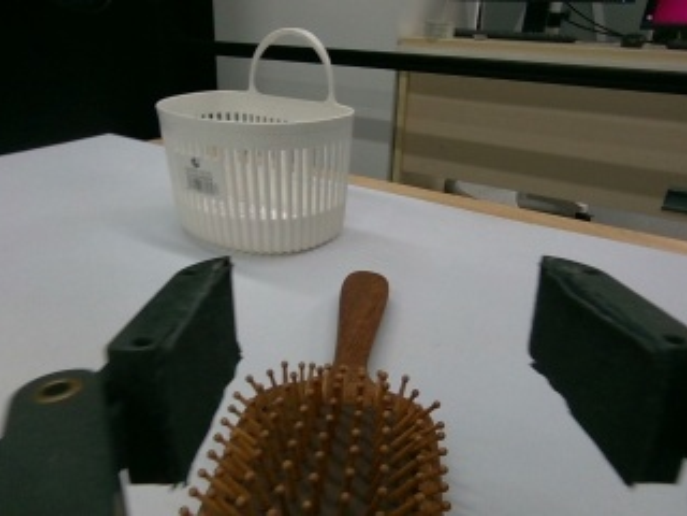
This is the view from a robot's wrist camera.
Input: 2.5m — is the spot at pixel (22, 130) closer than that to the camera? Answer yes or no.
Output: yes
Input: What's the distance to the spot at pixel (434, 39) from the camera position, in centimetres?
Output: 137.1cm
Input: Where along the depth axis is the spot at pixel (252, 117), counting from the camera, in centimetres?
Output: 42.7cm
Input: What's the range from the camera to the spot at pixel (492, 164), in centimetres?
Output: 145.5cm
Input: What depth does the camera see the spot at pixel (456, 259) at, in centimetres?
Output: 36.3cm
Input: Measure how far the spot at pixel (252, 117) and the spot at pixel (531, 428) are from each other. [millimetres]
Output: 343mm
